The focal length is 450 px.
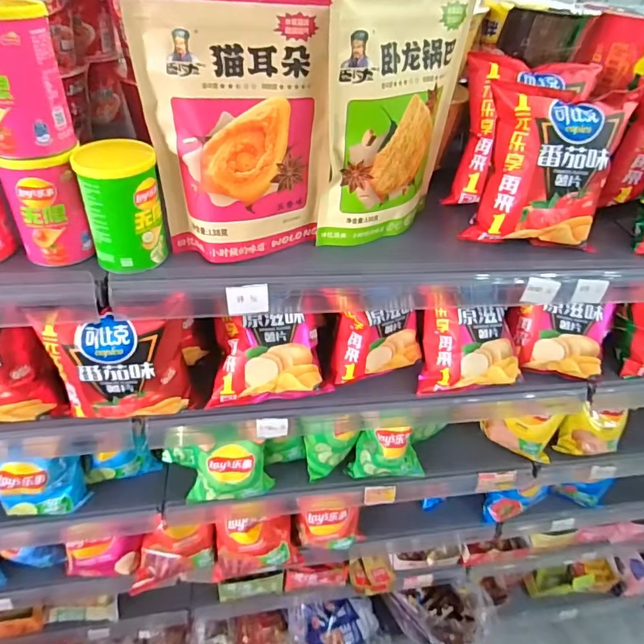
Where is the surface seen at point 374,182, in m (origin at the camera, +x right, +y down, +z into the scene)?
(0.055, -0.151, 0.463)

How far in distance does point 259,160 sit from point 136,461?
1.795 ft

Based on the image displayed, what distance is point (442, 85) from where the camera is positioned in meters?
0.456

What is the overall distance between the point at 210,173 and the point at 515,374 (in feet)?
1.640

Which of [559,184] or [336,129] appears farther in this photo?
[559,184]

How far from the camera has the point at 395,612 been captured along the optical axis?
4.135ft

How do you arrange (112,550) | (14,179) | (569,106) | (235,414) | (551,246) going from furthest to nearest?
(112,550) > (235,414) > (551,246) > (569,106) > (14,179)

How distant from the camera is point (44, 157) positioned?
369 mm

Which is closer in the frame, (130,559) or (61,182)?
(61,182)

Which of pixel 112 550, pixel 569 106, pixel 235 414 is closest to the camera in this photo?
pixel 569 106

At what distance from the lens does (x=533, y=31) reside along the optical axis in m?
0.522

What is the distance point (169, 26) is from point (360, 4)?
158 mm

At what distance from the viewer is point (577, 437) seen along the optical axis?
0.847 meters

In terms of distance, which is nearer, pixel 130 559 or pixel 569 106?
pixel 569 106

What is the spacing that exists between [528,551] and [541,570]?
10.22 inches

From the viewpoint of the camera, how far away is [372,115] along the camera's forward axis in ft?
1.360

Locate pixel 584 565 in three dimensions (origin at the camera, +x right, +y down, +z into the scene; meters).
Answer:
(0.757, 0.685, 1.421)

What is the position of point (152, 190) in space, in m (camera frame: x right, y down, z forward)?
(-0.157, -0.124, 0.405)

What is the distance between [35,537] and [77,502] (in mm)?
138

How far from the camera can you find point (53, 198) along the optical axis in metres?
0.394

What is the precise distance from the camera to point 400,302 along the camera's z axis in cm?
61.2

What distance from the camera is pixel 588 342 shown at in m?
0.648

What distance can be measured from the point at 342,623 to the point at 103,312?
3.633 feet
